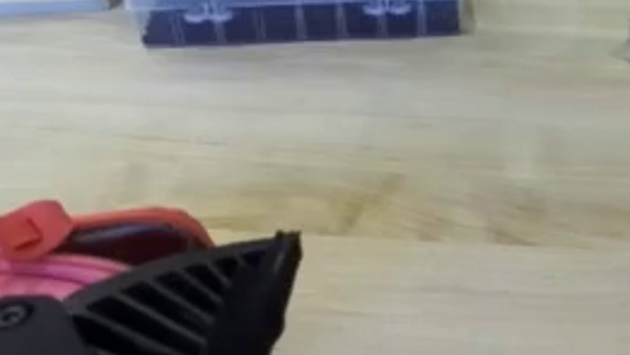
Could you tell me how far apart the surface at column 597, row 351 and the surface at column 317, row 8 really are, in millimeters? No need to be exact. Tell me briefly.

Roughly 273mm.

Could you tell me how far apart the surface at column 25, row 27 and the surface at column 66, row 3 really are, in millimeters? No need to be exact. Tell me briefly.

Roughly 28mm.

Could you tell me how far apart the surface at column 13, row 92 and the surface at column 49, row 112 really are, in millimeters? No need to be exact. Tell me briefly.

Roughly 32mm.

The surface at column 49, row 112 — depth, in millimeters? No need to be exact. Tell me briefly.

Close to 511mm.

